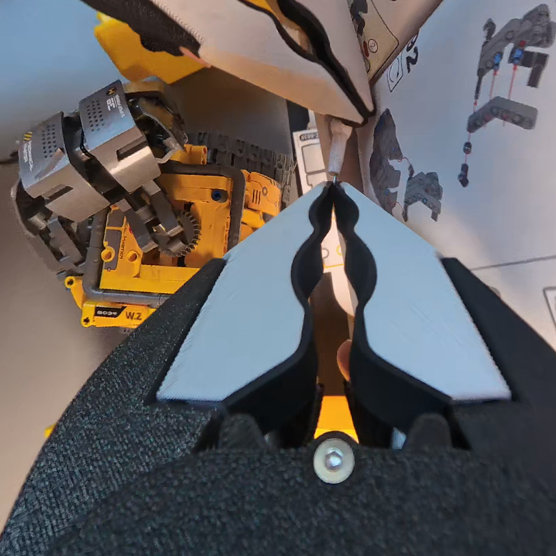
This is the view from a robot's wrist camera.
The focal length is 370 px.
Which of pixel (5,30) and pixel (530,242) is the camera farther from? pixel (5,30)
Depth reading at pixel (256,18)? 11 cm
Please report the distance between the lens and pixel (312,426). 25 cm
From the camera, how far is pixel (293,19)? 12 cm
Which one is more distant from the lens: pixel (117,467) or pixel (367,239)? pixel (367,239)
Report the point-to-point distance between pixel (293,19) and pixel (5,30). 43 cm
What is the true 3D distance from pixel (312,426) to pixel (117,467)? 20 cm
